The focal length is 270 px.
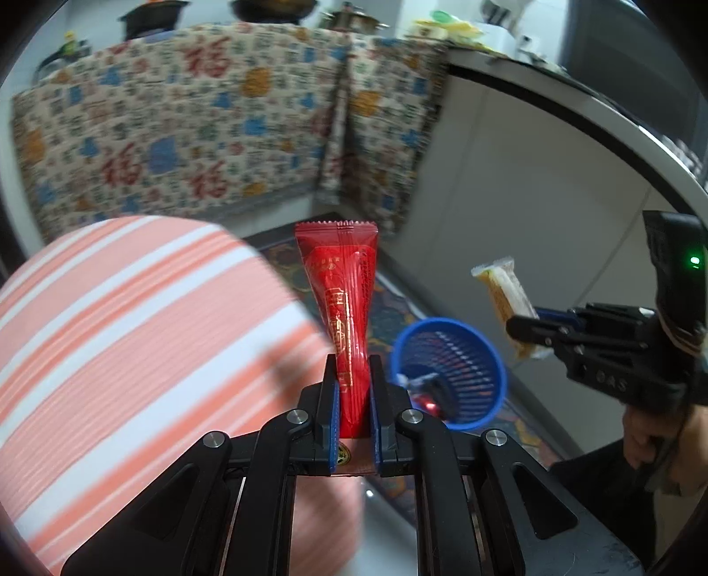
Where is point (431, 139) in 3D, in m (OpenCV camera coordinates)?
(0.216, -0.409, 0.630)

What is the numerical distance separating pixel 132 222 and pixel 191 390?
1.060 feet

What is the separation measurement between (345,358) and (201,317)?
206 mm

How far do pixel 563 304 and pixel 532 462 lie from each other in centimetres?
63.3

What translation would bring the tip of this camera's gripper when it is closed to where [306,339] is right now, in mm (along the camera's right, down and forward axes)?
(-40, 9, 117)

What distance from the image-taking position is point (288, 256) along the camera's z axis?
40.22 inches

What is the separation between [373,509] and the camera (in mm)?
501

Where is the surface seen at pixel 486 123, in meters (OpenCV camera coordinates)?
(0.315, -0.392, 0.489)

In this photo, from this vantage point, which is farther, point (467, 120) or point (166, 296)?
point (467, 120)

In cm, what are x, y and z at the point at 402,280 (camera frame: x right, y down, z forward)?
(18.0, -3.9, 95.0)

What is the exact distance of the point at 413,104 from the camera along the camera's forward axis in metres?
0.576

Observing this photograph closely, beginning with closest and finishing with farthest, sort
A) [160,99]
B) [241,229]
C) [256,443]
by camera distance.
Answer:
[256,443] < [160,99] < [241,229]

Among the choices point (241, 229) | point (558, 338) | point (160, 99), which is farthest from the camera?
point (241, 229)

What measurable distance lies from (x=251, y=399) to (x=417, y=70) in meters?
0.772

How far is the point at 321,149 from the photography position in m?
0.835

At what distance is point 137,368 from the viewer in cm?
18.8

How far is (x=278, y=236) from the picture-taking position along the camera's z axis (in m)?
1.025

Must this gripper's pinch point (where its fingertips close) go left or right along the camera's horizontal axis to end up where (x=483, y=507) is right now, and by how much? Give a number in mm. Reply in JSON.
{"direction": "right", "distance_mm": 35}

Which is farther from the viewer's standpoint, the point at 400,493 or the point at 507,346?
the point at 507,346

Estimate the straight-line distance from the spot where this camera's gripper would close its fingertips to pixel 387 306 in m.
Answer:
0.805

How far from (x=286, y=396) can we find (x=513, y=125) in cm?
65.4

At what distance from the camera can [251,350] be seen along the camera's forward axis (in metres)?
0.229

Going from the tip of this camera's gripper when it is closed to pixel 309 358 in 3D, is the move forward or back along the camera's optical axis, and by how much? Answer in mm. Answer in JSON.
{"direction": "forward", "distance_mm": 103}

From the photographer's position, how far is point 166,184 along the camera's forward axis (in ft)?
1.869

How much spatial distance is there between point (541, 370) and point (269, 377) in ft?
2.328

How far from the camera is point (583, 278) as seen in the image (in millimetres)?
434

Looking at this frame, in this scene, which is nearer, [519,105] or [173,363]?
[173,363]
